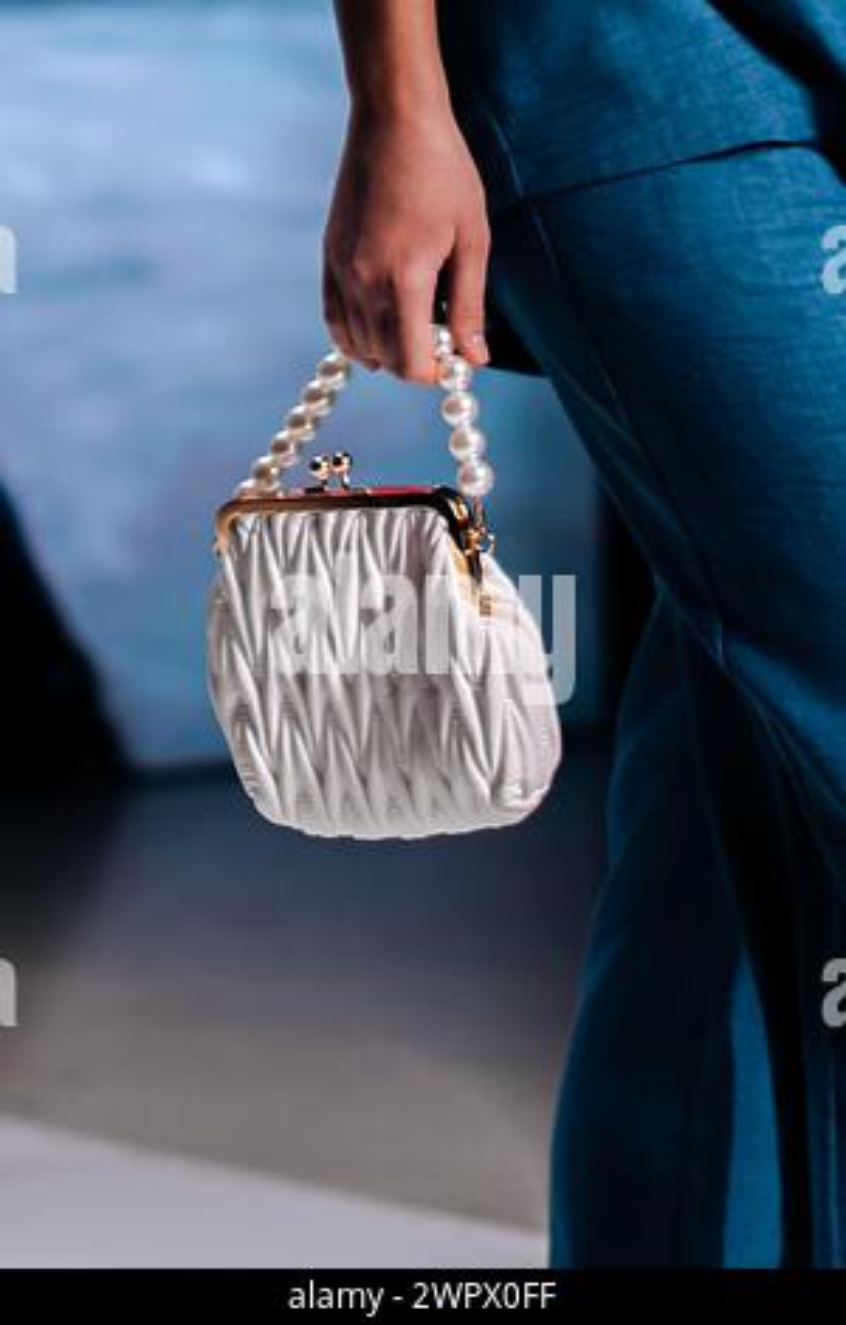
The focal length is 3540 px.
(1) Edge to edge, how wide is the pearl bead handle at pixel [328, 398] in feet?
Solution: 0.3 ft
(2) I need the width of the white quilted handbag at pixel [379, 644]. Measure in feet.
Solution: 0.5 ft
(3) So how long's the white quilted handbag at pixel [379, 644] in feet?
Solution: 0.7 ft
(4) I want to know how far the white quilted handbag at pixel [379, 644] is from the camera. Measure in feet.
Solution: 5.2 ft
